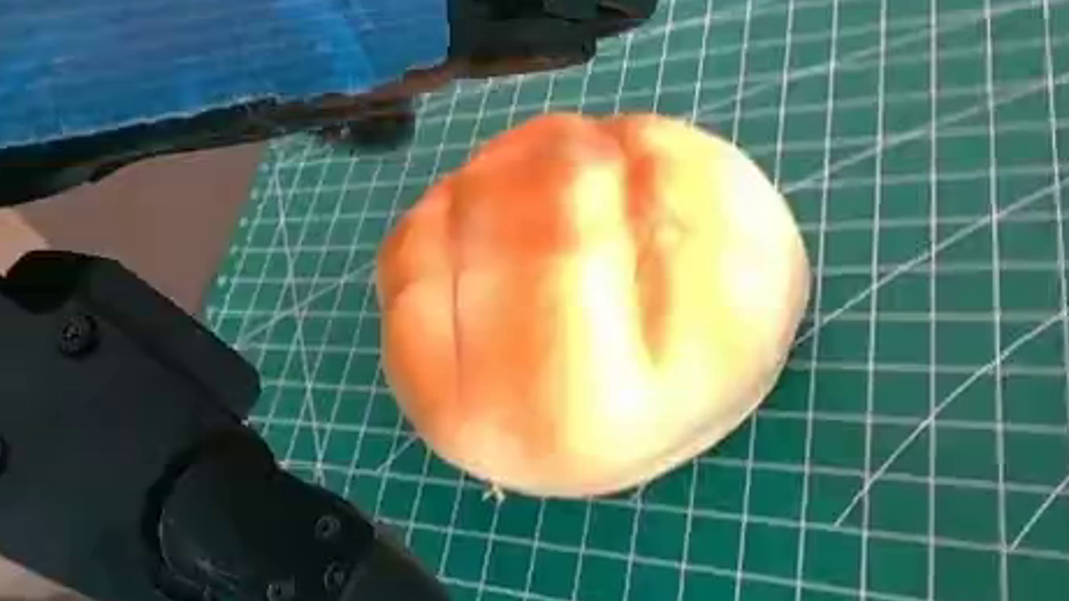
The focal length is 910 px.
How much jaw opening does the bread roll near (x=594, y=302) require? 3.0 in.
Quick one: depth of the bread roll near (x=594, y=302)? 5.7 in.
